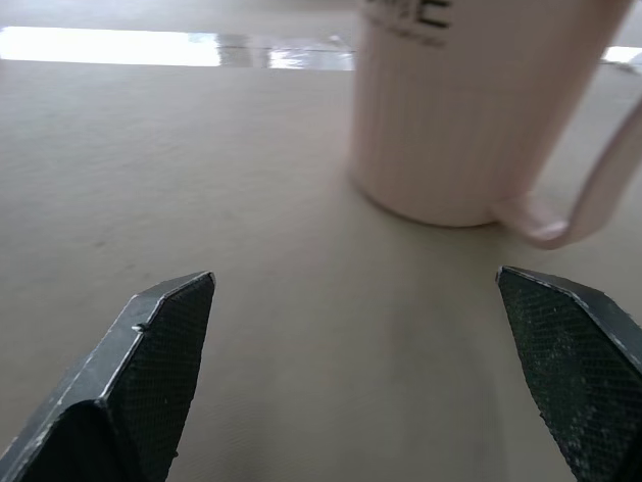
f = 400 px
**Question:** Can you tell how far the mug at [482, 106] is from the camera? [meters] Just the number.
**Answer:** 0.122

**Question:** Identify whichever of the spot at [390, 173] and the spot at [177, 366] lies farther from the camera.
**Answer:** spot at [390, 173]

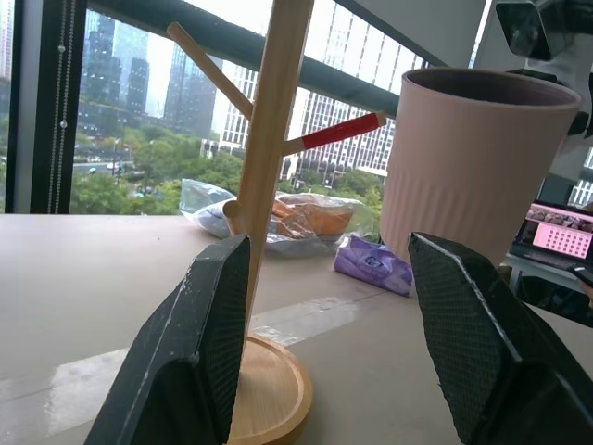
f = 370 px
**Question:** Can you tell how far the purple packet at [370, 261] is from the camera? [meters] Just the number.
**Answer:** 0.581

**Question:** Identify whichever of the spot at [246, 285] and the red-tipped peg at [337, 133] lies farther from the camera.
**Answer:** red-tipped peg at [337, 133]

